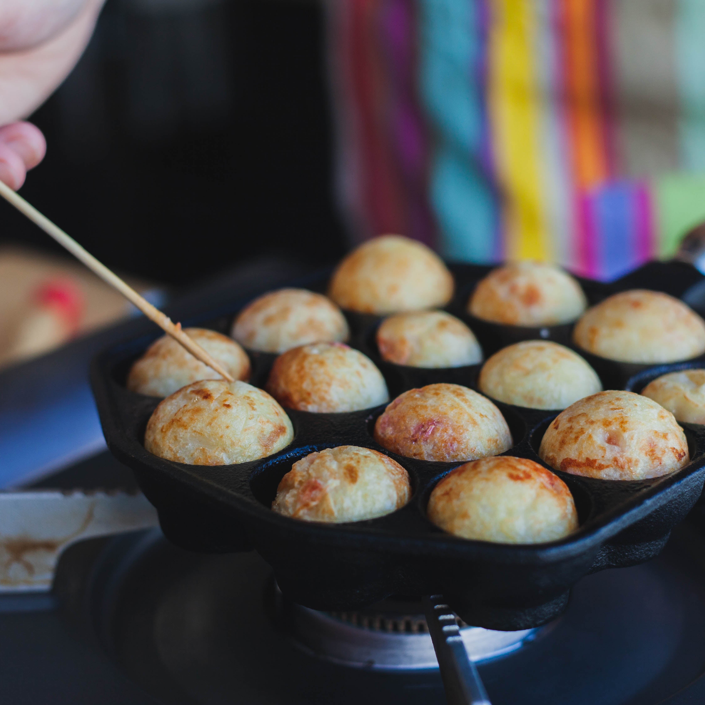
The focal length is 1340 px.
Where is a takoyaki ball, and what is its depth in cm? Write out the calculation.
Pixel: (502, 503)
Endpoints: (432, 497), (575, 508)
Apparent size = sqrt((575 - 432)^2 + (508 - 497)^2) = 143 px
Real size ≈ 3.8 cm
Depth = focal length * real size / apparent size = 1340 * 3.8 / 143 = 35.6 cm
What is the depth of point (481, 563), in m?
0.328
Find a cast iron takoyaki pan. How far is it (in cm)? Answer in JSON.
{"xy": [405, 531], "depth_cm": 34.4}
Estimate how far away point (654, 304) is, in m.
0.442
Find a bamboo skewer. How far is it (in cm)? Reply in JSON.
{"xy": [84, 259], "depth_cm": 37.5}
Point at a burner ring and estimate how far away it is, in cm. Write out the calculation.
Pixel: (389, 635)
Endpoints: (280, 624), (555, 626)
Apparent size = sqrt((555 - 280)^2 + (626 - 624)^2) = 275 px
Real size ≈ 8.1 cm
Depth = focal length * real size / apparent size = 1340 * 8.1 / 275 = 39.5 cm
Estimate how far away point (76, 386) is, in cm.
55.8
